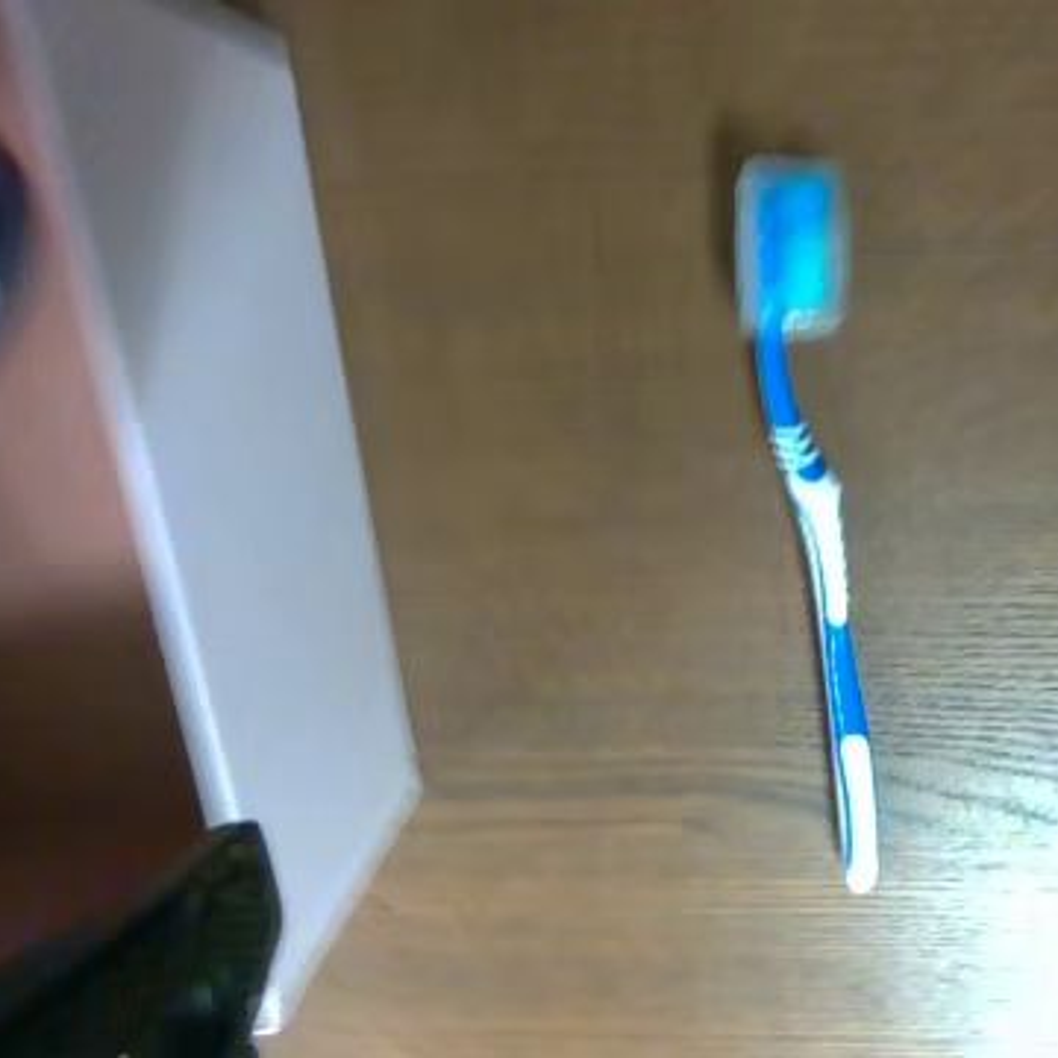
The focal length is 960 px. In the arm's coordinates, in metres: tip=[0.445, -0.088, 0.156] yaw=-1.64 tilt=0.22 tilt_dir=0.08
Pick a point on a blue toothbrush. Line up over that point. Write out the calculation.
Blue toothbrush: pixel (789, 224)
Where the gripper would land: (695, 532)
Offset right in the picture ≈ 0.021 m
Offset up in the picture ≈ 0.076 m
Picture right, in the arm's axes = (cos(yaw), sin(yaw)) = (cos(-1.64), sin(-1.64)) = (-0.069, -0.998)
Picture up, in the arm's axes = (-sin(yaw), cos(yaw)) = (0.998, -0.069)
Move = offset right × picture right + offset up × picture up = 0.021 × (-0.069, -0.998) + 0.076 × (0.998, -0.069) = (0.074, -0.026) m
New position = tip + move = (0.445, -0.088) + (0.074, -0.026) = (0.519, -0.114) m
Length of the move = √(0.074² + (-0.026)²) = 0.078 m
Lined up before the move (within 0.02 m)? 0.078 ≥ 0.02, so no
